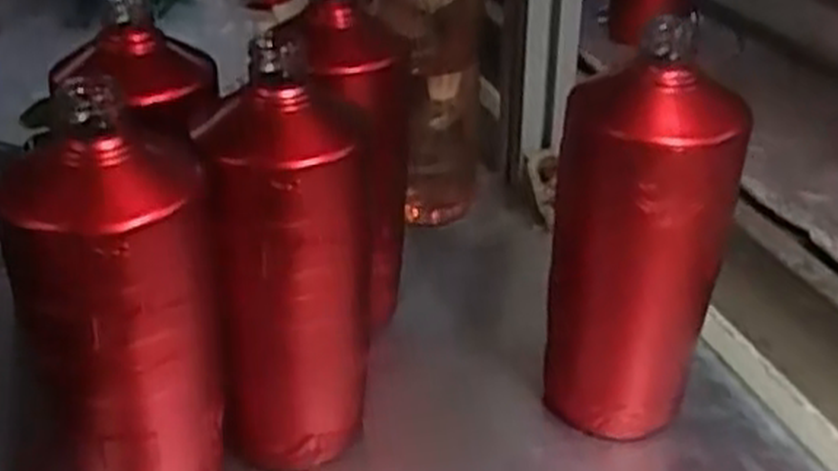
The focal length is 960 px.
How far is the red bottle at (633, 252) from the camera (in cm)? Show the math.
Endpoints: (688, 15), (595, 437)
Actual span ≈ 21.2 cm
Span in the image = √((688 - 595)² + (437 - 15)²) = 432 px
Depth = focal length × actual span / span in the image = 960 × 21.2 / 432 = 47.1 cm
